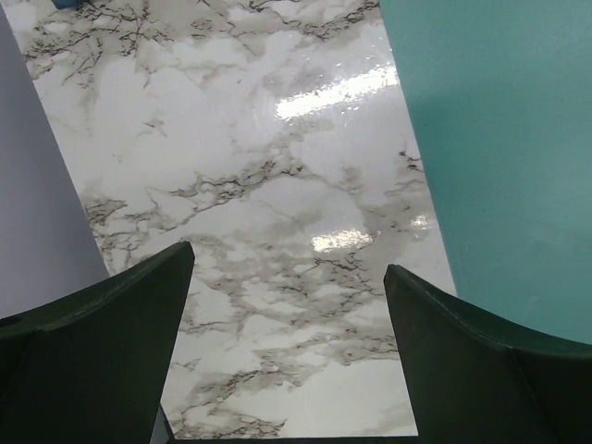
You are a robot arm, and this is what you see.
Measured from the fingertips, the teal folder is 166 mm away.
